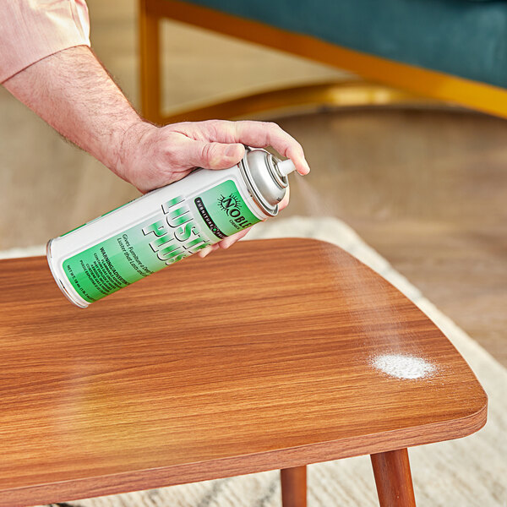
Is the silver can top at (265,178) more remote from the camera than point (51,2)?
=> no
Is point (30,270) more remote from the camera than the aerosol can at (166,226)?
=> yes
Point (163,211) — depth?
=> About 110.5 centimetres from the camera.
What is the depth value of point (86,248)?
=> 112.4 centimetres.
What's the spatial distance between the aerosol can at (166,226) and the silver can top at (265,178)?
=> 10.3 centimetres
